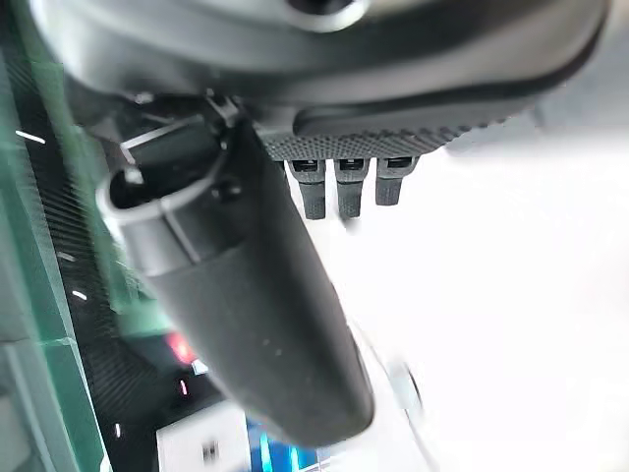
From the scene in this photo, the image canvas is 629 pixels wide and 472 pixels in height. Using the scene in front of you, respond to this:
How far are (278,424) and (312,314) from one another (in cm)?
3.6

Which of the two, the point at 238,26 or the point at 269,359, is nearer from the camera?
the point at 238,26

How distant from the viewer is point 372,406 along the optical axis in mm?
104

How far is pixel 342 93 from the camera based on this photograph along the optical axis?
0.049 metres

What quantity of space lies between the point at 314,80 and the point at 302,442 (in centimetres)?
9.5

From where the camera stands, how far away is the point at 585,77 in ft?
0.457

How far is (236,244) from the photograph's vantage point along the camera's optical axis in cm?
5.8

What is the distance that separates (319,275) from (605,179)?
16.4cm

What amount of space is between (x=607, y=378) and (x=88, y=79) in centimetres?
26.4

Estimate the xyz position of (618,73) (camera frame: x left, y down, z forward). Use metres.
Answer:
(-0.136, -0.077, 0.130)

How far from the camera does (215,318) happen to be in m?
0.061

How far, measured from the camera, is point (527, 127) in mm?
169

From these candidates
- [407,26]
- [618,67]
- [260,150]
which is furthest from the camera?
[618,67]

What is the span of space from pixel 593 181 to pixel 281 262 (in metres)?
0.176

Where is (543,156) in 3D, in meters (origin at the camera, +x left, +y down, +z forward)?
(-0.128, -0.049, 0.166)

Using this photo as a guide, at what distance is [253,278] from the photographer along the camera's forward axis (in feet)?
0.199

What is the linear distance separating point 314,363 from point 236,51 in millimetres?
69

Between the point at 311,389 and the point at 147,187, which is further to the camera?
the point at 311,389

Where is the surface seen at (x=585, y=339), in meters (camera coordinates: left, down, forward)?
(-0.162, 0.058, 0.177)

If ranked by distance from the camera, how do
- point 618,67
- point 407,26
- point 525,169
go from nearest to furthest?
point 407,26 → point 618,67 → point 525,169

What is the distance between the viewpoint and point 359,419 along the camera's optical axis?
9.4 cm

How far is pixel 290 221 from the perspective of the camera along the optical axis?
0.068m

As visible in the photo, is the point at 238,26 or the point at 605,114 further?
the point at 605,114
